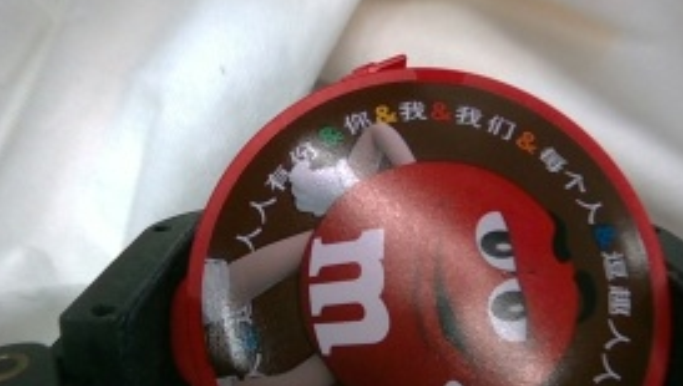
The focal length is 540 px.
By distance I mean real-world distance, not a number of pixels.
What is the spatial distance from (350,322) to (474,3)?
13.2cm

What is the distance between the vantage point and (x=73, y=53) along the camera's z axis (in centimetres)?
15.5

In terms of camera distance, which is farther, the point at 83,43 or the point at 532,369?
the point at 83,43

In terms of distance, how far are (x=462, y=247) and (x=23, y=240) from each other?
0.429ft

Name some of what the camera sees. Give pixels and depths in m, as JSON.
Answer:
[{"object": "white tote bag", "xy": [76, 98], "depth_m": 0.158}]

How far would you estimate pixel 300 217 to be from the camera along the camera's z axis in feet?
0.258

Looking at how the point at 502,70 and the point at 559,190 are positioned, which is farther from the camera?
the point at 502,70

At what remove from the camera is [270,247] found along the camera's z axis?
0.254ft

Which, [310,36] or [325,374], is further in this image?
[310,36]

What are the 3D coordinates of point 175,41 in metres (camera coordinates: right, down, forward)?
(-0.045, -0.041, 0.148)

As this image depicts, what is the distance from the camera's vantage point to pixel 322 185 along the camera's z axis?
3.16 inches

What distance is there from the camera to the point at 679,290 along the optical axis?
7.3cm

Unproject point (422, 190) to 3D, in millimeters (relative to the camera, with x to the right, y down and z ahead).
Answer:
(12, 0, 79)

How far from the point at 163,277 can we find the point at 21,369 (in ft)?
0.067

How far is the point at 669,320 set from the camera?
73mm

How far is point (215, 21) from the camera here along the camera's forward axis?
0.147 metres

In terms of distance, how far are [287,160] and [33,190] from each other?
10.8 cm

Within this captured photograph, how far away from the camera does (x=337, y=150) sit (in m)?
0.081
